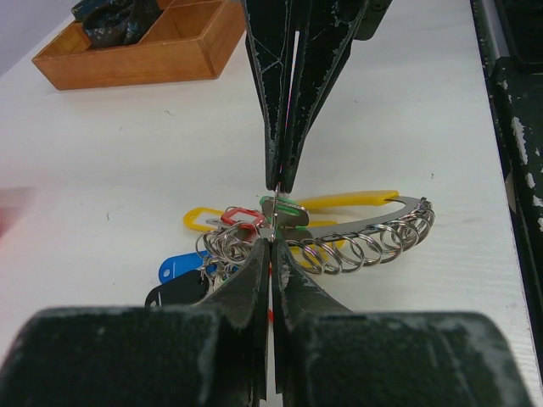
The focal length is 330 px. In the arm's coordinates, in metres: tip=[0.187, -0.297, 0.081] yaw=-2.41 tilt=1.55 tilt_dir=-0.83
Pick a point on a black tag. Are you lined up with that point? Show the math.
Black tag: pixel (187, 288)
Going straight down, the gripper lands at: (303, 302)
Offset right in the image ≈ -0.075 m
Offset up in the image ≈ 0.014 m
Image right, in the arm's axes = (cos(yaw), sin(yaw)) = (cos(-2.41), sin(-2.41)) = (-0.744, -0.668)
Image up, in the arm's axes = (-sin(yaw), cos(yaw)) = (0.668, -0.744)
Move = offset right × image right + offset up × image up = -0.075 × (-0.744, -0.668) + 0.014 × (0.668, -0.744) = (0.065, 0.040) m
New position = tip + move = (0.187, -0.297) + (0.065, 0.040) = (0.252, -0.257) m
Distance to move = √(0.065² + 0.040²) = 0.076 m
Lined up (within 0.02 m)? 0.076 ≥ 0.02, so no
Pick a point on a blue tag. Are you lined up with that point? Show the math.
Blue tag: pixel (176, 266)
Going straight down, the gripper lands at: (303, 302)
Offset right in the image ≈ -0.088 m
Offset up in the image ≈ 0.032 m
Image right, in the arm's axes = (cos(yaw), sin(yaw)) = (cos(-2.41), sin(-2.41)) = (-0.744, -0.668)
Image up, in the arm's axes = (-sin(yaw), cos(yaw)) = (0.668, -0.744)
Move = offset right × image right + offset up × image up = -0.088 × (-0.744, -0.668) + 0.032 × (0.668, -0.744) = (0.087, 0.035) m
New position = tip + move = (0.187, -0.297) + (0.087, 0.035) = (0.274, -0.262) m
Distance to move = √(0.087² + 0.035²) = 0.094 m
Lined up (within 0.02 m)? 0.094 ≥ 0.02, so no
